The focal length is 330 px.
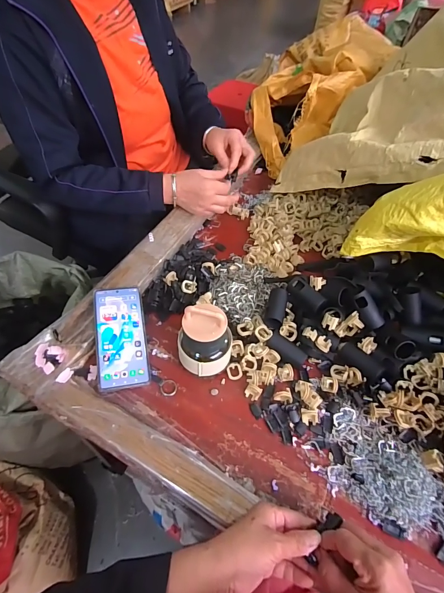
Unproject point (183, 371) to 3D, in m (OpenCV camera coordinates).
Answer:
(-0.062, 0.116, 0.505)

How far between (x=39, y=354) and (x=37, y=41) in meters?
0.482

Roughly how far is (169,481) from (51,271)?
57.6 centimetres

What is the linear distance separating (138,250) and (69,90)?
0.962 ft

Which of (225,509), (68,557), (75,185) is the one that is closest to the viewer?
(225,509)

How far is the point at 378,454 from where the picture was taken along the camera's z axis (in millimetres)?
441

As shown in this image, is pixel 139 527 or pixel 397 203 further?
pixel 139 527

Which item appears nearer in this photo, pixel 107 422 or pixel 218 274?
pixel 107 422

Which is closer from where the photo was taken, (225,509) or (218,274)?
(225,509)

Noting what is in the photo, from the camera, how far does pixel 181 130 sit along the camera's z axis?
81.0 cm

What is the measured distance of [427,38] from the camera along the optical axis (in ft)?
2.203

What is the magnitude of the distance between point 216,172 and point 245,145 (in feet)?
0.300

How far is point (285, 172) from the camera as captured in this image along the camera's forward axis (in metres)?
0.728

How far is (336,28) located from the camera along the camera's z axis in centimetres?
98.5

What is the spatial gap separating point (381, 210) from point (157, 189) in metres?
0.392

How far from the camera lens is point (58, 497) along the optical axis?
2.688ft

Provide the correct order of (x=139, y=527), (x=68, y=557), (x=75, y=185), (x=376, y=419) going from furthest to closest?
(x=139, y=527), (x=68, y=557), (x=75, y=185), (x=376, y=419)

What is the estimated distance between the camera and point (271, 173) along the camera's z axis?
0.814 m

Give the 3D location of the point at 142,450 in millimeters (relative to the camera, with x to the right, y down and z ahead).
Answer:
(-104, 199, 422)

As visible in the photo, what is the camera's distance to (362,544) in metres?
0.315

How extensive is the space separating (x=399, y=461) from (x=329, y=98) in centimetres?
74.3

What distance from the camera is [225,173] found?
2.175 ft

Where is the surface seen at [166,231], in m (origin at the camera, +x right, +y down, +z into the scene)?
(-0.113, -0.131, 0.643)
